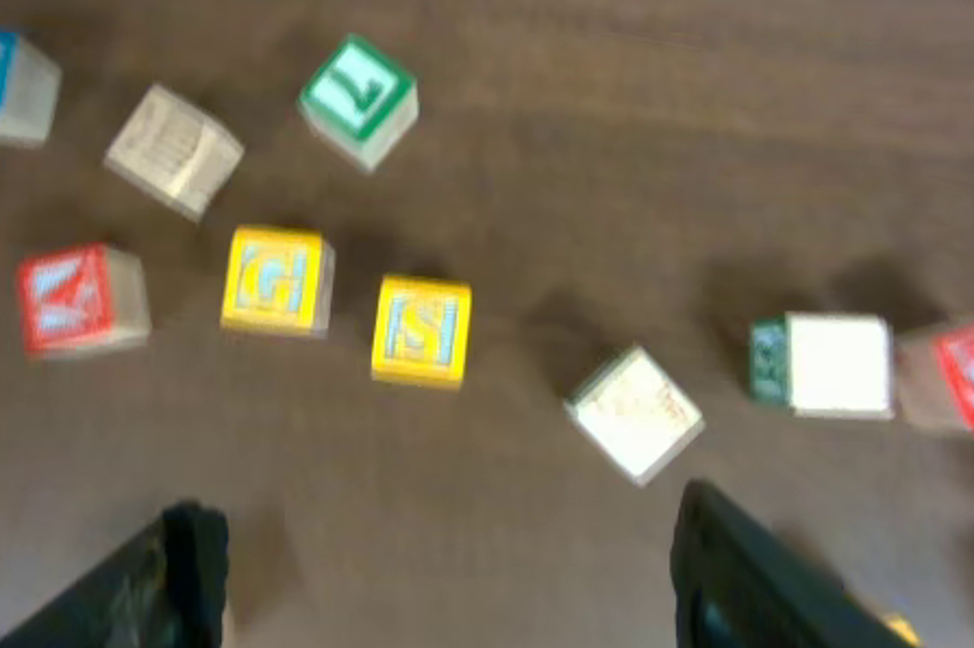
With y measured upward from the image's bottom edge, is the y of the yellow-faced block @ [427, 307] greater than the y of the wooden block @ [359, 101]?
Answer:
no
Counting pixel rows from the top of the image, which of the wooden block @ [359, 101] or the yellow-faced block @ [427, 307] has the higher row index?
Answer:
the yellow-faced block
